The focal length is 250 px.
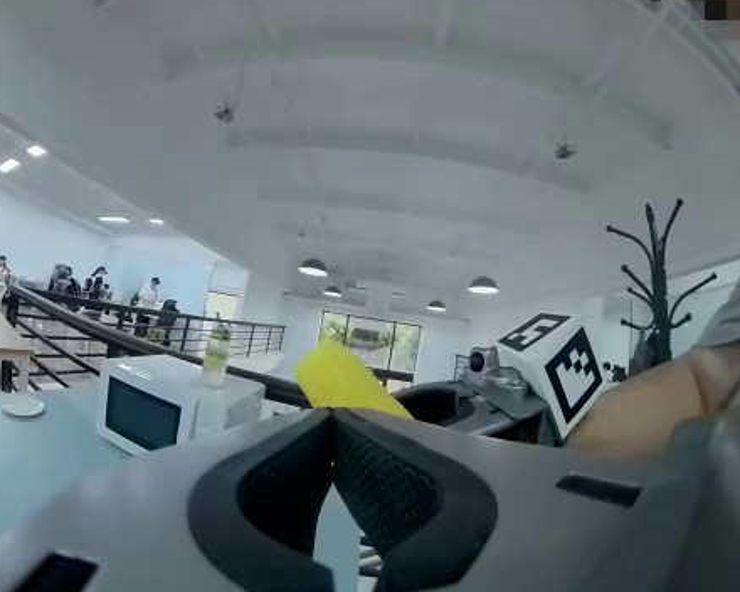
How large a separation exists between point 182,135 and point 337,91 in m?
1.835

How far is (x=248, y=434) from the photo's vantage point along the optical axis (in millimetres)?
84

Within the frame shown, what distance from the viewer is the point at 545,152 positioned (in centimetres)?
256.9

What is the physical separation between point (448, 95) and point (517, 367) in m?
2.872

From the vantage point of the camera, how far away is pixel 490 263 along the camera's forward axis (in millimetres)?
5220

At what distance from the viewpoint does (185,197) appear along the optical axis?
2.534 metres

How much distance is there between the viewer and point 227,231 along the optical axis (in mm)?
3702

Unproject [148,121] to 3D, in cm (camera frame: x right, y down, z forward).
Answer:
(-212.2, -175.0, 161.7)

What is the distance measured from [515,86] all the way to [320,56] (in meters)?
1.831

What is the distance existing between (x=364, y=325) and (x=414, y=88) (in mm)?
5626

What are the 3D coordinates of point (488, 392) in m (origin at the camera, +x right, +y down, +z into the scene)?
(0.101, 0.081, 0.203)

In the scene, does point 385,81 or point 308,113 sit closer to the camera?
point 385,81

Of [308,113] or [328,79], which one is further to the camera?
[308,113]

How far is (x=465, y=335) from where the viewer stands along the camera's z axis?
7283 millimetres

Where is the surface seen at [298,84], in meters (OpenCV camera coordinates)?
(-0.648, -2.138, 2.030)

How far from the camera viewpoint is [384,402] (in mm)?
183

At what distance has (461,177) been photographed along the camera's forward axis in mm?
3233

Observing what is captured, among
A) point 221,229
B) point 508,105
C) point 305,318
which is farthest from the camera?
point 305,318

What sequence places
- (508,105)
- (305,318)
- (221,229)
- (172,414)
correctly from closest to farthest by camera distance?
1. (172,414)
2. (508,105)
3. (221,229)
4. (305,318)

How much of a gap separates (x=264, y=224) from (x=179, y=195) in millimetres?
2271

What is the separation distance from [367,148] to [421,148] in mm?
664

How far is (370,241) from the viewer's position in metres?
5.011

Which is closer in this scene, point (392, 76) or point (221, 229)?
point (392, 76)
